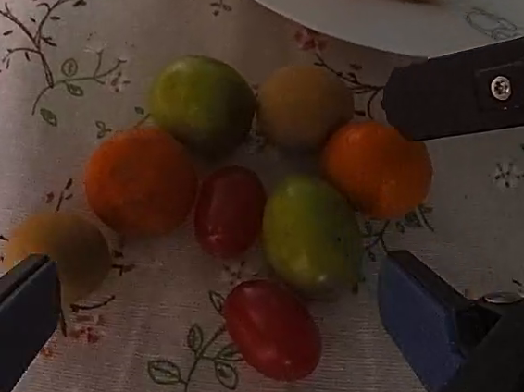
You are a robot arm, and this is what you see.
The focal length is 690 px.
Which is horizontally closer to the image's left edge, the orange at 371,164 or the red tomato at 274,331?
the red tomato
If the image were rotated 180 degrees in its own plane, which side of the orange at 371,164 would the red tomato at 274,331 be on, left or right?
right
